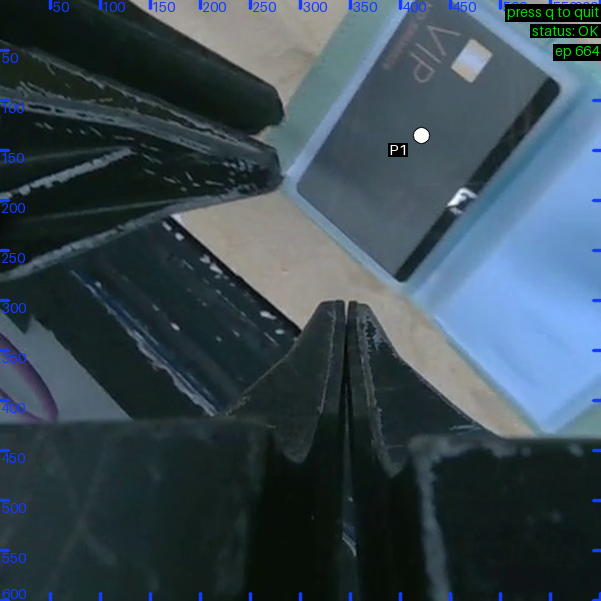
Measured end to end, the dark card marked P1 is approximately 3.5 inches.
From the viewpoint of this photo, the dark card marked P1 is 8.4 inches away.
